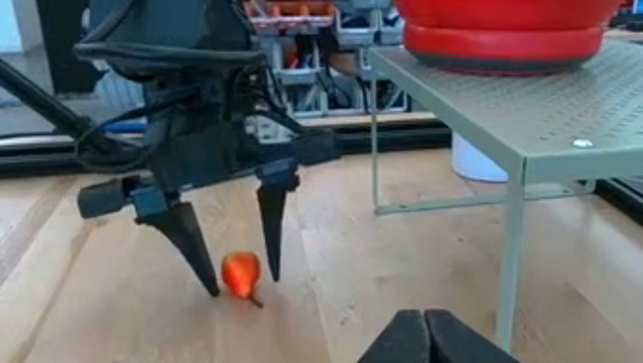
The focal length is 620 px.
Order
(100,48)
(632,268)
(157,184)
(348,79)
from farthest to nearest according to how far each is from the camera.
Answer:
(348,79) → (632,268) → (157,184) → (100,48)

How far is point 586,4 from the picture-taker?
14.81 inches

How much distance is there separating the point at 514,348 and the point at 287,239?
0.233 meters

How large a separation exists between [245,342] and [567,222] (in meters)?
0.323

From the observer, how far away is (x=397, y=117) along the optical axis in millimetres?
846

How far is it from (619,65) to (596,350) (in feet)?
0.658

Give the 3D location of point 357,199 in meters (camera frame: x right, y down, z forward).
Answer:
(0.038, 0.019, 0.622)

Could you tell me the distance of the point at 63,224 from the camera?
0.595 m

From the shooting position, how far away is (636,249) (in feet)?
1.624

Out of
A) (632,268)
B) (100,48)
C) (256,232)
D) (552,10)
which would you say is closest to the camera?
(100,48)

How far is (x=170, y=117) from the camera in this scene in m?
0.399

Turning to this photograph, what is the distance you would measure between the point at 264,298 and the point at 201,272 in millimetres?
49

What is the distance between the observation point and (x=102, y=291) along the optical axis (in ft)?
1.537

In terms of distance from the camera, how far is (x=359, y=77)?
2.430 metres

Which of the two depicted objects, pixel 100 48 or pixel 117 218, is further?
pixel 117 218

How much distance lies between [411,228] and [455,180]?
0.444ft

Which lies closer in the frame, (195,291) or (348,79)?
(195,291)

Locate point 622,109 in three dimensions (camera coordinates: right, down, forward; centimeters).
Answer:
(15.8, -3.7, 31.4)

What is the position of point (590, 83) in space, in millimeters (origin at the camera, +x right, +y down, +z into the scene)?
(168, -61, 377)

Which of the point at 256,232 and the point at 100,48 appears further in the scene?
the point at 256,232

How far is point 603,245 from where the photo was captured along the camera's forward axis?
1.646 feet

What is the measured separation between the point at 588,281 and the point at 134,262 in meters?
0.363

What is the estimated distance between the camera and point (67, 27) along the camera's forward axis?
147.84 inches
